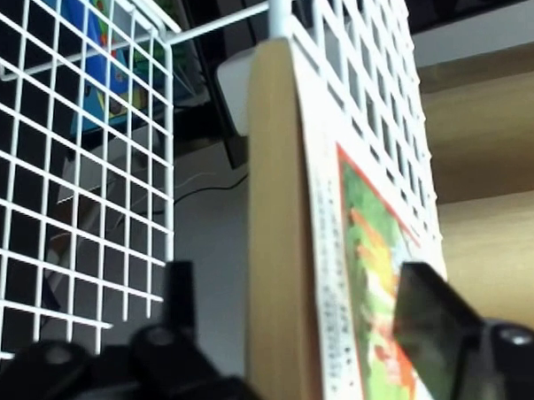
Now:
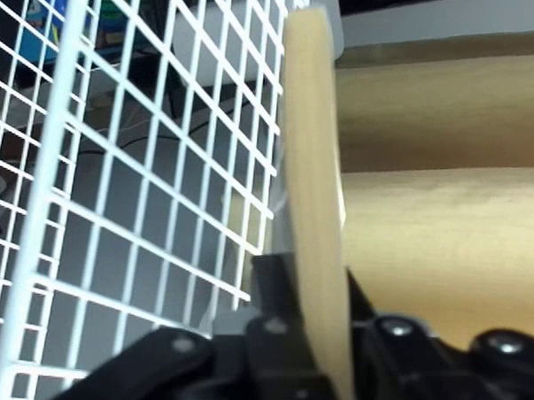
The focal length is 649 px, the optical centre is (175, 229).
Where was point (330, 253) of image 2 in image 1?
moved
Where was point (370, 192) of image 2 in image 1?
[495, 219]
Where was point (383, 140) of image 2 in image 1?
[482, 162]
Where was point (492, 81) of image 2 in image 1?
out of view
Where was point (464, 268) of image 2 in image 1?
out of view
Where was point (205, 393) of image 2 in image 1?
on the gripper
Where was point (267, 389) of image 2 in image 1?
on the gripper
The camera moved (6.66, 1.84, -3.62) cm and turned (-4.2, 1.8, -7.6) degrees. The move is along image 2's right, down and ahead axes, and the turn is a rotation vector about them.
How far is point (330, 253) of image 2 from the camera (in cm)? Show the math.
Match in image 1: it moved, so can't triangulate
Depth ~ 13.7 cm
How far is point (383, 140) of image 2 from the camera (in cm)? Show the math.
Match in image 1: (482, 162)
Lens distortion: small
Corrected for the turn = (482, 162) rotated by (4.2, -1.8, 7.6) degrees = (469, 155)
Shift in x = 469 - 383 = 86 px
Pixels from centre = 469 - 175 = 294 px
Depth = (focal length * move right - pixels from centre * move ahead) / shift = (649 * 6.66 - 294 * (-3.62)) / 86 = (4322.34 - (-1064.28)) / 86 = 5386.62 / 86 = 62.6 cm
